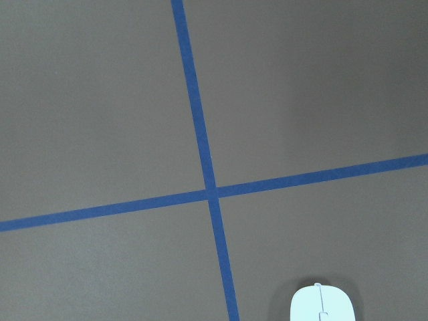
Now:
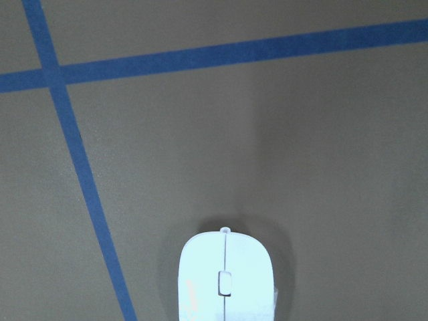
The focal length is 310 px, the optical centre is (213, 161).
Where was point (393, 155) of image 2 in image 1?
[374, 241]
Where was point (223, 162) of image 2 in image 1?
[286, 247]
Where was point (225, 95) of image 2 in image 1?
[288, 211]
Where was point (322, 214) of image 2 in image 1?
[341, 276]
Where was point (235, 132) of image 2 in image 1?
[293, 230]
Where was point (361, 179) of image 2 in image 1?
[359, 255]
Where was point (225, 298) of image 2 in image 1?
out of view
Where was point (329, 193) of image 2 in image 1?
[344, 263]
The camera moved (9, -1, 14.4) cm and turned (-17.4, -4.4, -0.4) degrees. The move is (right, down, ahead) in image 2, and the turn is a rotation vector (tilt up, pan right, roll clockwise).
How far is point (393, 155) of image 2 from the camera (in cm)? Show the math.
Match in image 1: (374, 241)
Lens distortion: small
Without the rotation = (374, 241) rotated by (17.4, 4.4, 0.4) degrees = (400, 148)
Parallax in x = 400 − 393 = 7 px, too small to triangulate
Depth by eye ≈ 15.4 cm
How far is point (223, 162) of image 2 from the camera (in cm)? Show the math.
Match in image 1: (286, 247)
Lens distortion: small
Without the rotation = (286, 247) rotated by (17.4, 4.4, 0.4) degrees = (308, 152)
Parallax in x = 308 − 223 = 85 px
Pixels from centre = 308 − 213 = 95 px
Depth = (focal length × move right − pixels from centre × move ahead) / parallax = (310 × 9 − 95 × 14.4) / 85 = (2790 − 1368) / 85 = 1422 / 85 = 16.7 cm
